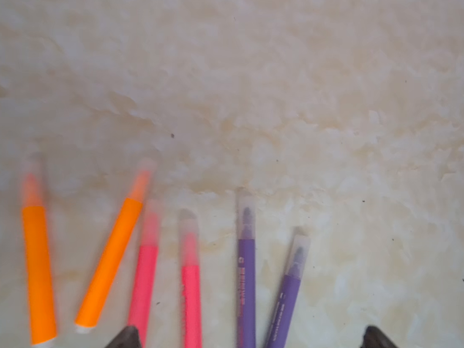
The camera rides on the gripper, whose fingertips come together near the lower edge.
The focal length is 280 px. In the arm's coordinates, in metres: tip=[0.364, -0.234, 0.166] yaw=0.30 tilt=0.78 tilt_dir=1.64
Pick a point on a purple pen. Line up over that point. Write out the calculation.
Purple pen: pixel (246, 203)
Spot straight below the gripper: (205, 300)
Error right in the image: about 0.035 m
Error up in the image: about 0.079 m
Image right, in the arm's axes = (cos(yaw), sin(yaw)) = (cos(0.30), sin(0.30)) = (0.955, 0.296)
Image up, in the arm's axes = (-sin(yaw), cos(yaw)) = (-0.296, 0.955)
Move = error right * image right + error up * image up = 0.035 * (0.955, 0.296) + 0.079 * (-0.296, 0.955) = (0.010, 0.086) m
New position = tip + move = (0.364, -0.234) + (0.010, 0.086) = (0.374, -0.148) m
Length of the move = sqrt(0.010^2 + 0.086^2) = 0.087 m
Lined up before moving (within 0.02 m)? 0.087 >= 0.02, so no
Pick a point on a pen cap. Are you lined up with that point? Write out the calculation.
Pen cap: pixel (299, 250)
Spot straight below the gripper: (205, 300)
Error right in the image: about 0.086 m
Error up in the image: about 0.039 m
Image right, in the arm's axes = (cos(yaw), sin(yaw)) = (cos(0.30), sin(0.30)) = (0.955, 0.296)
Image up, in the arm's axes = (-sin(yaw), cos(yaw)) = (-0.296, 0.955)
Move = error right * image right + error up * image up = 0.086 * (0.955, 0.296) + 0.039 * (-0.296, 0.955) = (0.071, 0.063) m
New position = tip + move = (0.364, -0.234) + (0.071, 0.063) = (0.435, -0.171) m
Length of the move = sqrt(0.071^2 + 0.063^2) = 0.095 m
Lined up (within 0.02 m)? 0.095 >= 0.02, so no
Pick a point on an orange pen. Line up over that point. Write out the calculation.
Orange pen: pixel (34, 222)
Spot straight below the gripper: (205, 300)
Error right in the image: about -0.132 m
Error up in the image: about 0.058 m
Image right, in the arm's axes = (cos(yaw), sin(yaw)) = (cos(0.30), sin(0.30)) = (0.955, 0.296)
Image up, in the arm's axes = (-sin(yaw), cos(yaw)) = (-0.296, 0.955)
Move = error right * image right + error up * image up = -0.132 * (0.955, 0.296) + 0.058 * (-0.296, 0.955) = (-0.143, 0.016) m
New position = tip + move = (0.364, -0.234) + (-0.143, 0.016) = (0.221, -0.218) m
Length of the move = sqrt((-0.143)^2 + 0.016^2) = 0.144 m
Lined up before moving (within 0.02 m)? 0.144 >= 0.02, so no
